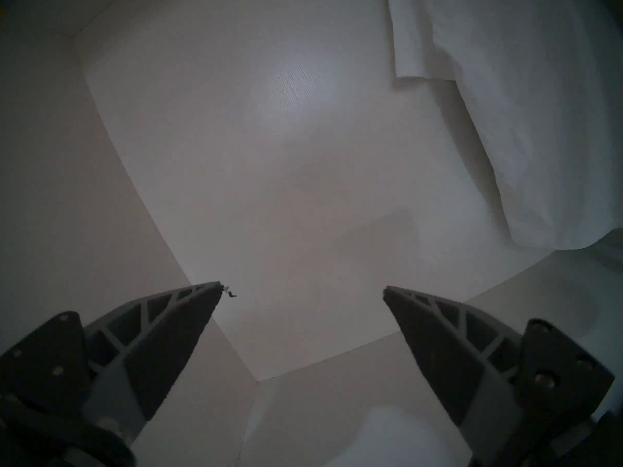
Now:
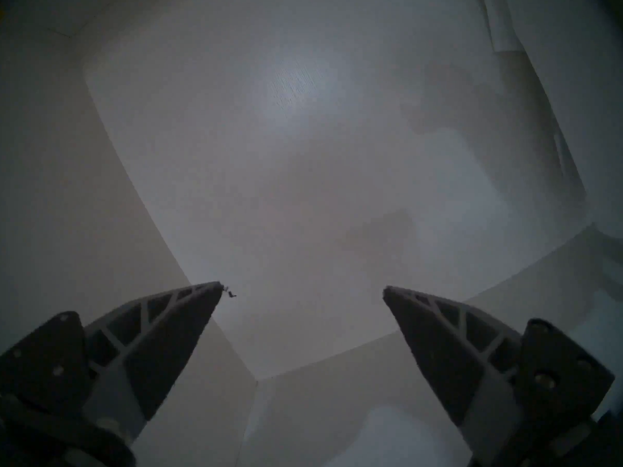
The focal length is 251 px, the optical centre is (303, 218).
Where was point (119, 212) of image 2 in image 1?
[119, 212]
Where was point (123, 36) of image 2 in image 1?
[123, 36]
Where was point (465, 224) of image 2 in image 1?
[464, 226]
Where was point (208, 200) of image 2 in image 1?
[208, 201]
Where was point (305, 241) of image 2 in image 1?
[305, 241]
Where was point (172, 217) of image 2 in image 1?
[172, 217]
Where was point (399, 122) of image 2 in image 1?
[399, 123]
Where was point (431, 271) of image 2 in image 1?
[431, 272]
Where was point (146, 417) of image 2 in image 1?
on the gripper
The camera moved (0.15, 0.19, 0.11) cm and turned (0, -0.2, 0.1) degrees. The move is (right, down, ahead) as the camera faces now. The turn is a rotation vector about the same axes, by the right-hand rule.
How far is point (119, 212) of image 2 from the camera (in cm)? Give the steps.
Same point in image 1: (119, 212)
Lens distortion: too large to triangulate
Depth by eye ~ 45.0 cm
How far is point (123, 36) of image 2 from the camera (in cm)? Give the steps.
Same point in image 1: (123, 36)
Lens distortion: too large to triangulate
Depth by eye ~ 43.2 cm
